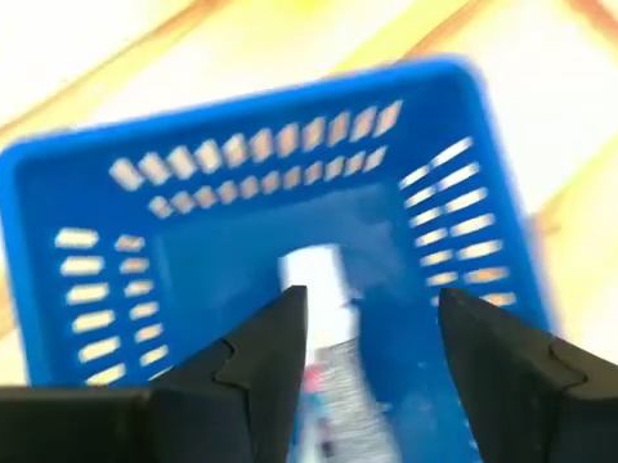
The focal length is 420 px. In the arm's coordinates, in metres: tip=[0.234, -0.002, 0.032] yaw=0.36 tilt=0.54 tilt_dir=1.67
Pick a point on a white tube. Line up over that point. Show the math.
White tube: pixel (318, 302)
Where the gripper would land: (350, 307)
Error right in the picture ≈ -0.012 m
Error up in the picture ≈ 0.001 m
Picture right, in the arm's axes = (cos(yaw), sin(yaw)) = (cos(0.36), sin(0.36)) = (0.936, 0.352)
Picture up, in the arm's axes = (-sin(yaw), cos(yaw)) = (-0.352, 0.936)
Move = error right * picture right + error up * picture up = -0.012 * (0.936, 0.352) + 0.001 * (-0.352, 0.936) = (-0.012, -0.003) m
New position = tip + move = (0.234, -0.002) + (-0.012, -0.003) = (0.222, -0.005) m
Length of the move = sqrt((-0.012)^2 + (-0.003)^2) = 0.012 m
Already lined up (within 0.02 m)? 0.012 < 0.02, so yes
